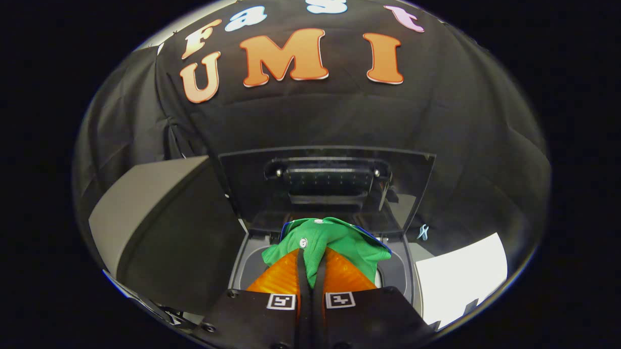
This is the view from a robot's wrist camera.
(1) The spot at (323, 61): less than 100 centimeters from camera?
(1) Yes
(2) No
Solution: (1) Yes
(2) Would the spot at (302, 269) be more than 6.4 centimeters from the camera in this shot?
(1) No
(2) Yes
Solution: (2) Yes
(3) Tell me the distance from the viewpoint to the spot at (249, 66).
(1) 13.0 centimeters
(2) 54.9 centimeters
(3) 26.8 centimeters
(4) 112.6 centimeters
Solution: (2) 54.9 centimeters
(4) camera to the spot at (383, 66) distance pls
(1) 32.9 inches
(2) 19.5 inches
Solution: (2) 19.5 inches
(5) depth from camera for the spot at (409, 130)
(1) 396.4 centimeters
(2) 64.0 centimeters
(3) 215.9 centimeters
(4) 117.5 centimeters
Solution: (2) 64.0 centimeters
